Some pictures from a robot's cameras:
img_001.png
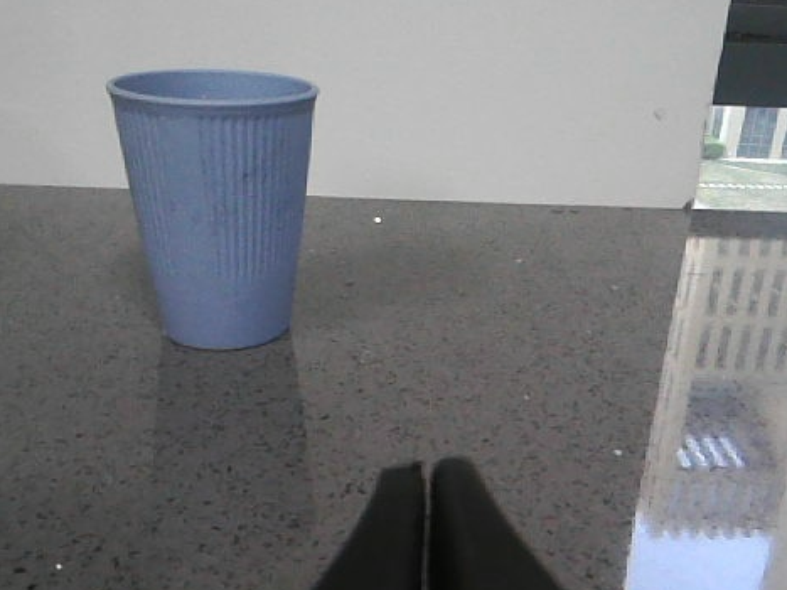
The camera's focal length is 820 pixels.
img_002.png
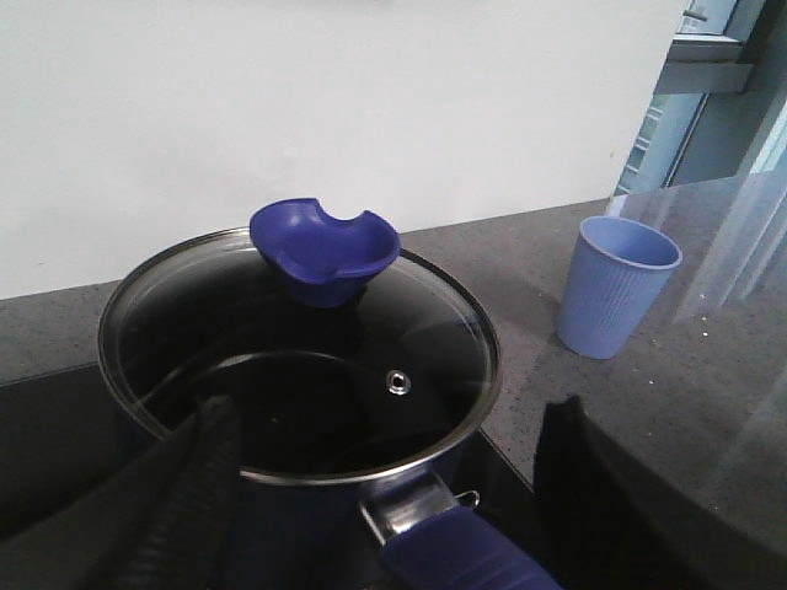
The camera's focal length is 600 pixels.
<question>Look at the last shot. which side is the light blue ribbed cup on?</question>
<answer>right</answer>
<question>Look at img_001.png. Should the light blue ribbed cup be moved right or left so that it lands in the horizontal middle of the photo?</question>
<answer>right</answer>
